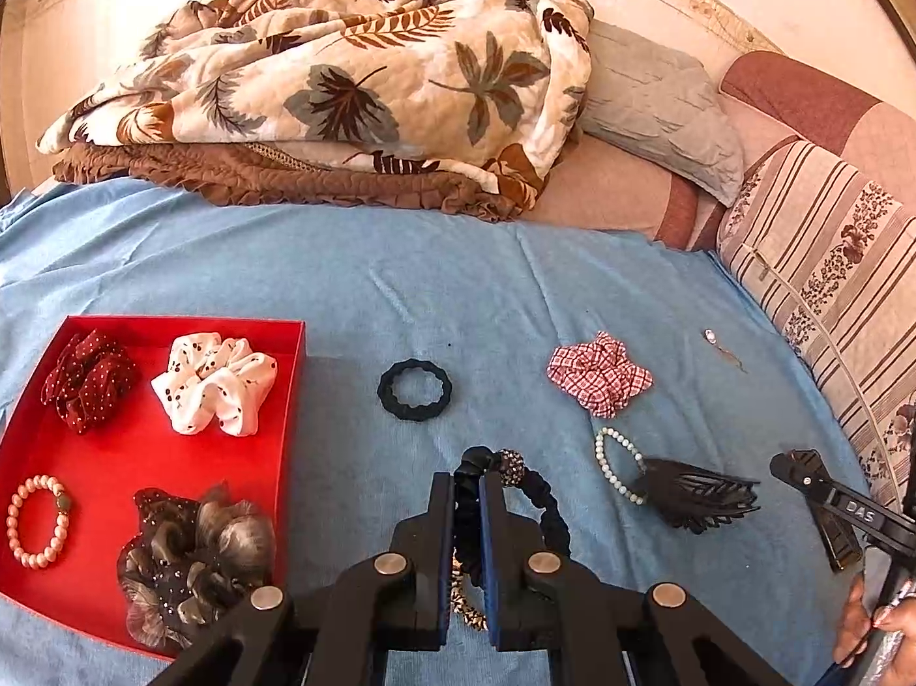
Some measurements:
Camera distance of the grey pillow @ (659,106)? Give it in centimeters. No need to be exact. about 46 centimeters
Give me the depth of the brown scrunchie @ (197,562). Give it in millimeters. about 136 millimeters
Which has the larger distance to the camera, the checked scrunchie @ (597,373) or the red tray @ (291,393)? the checked scrunchie
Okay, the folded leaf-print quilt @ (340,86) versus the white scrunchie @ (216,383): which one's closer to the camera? the white scrunchie
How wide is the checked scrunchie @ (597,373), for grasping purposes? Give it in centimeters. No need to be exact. about 7 centimeters
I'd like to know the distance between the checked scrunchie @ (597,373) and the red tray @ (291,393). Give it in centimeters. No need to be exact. about 24 centimeters
